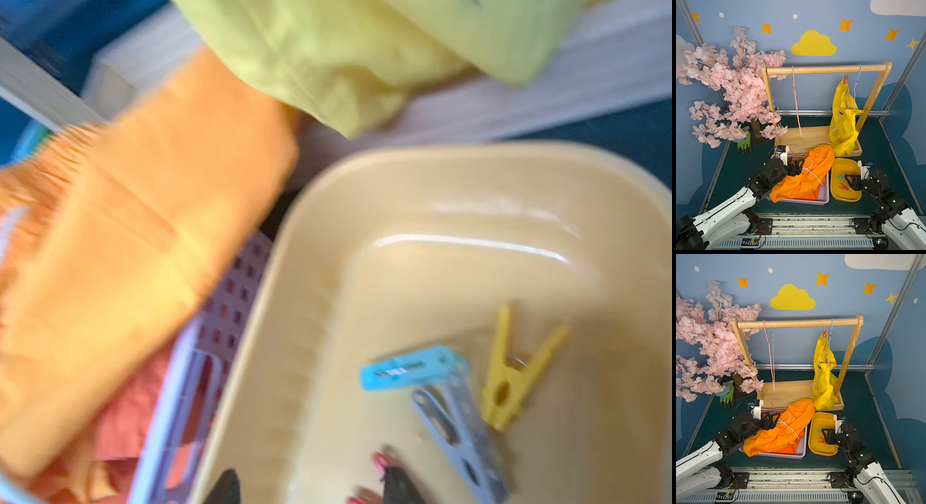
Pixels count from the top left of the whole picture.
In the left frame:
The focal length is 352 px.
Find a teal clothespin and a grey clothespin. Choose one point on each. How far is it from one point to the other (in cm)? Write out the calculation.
Teal clothespin: pixel (411, 368), depth ≈ 18.6 cm
Grey clothespin: pixel (461, 444), depth ≈ 16.9 cm
Offset across the image ≈ 3.6 cm
Depth offset = 18.6 − 16.9 = 1.7 cm
Straight-line distance = √(offset across the image² + depth offset²) = √(3.6² + 1.7²) = 4.0 cm
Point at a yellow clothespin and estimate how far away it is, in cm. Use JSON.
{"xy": [515, 373], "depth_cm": 16.9}
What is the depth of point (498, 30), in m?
0.137
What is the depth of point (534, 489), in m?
0.157
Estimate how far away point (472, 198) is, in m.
0.181
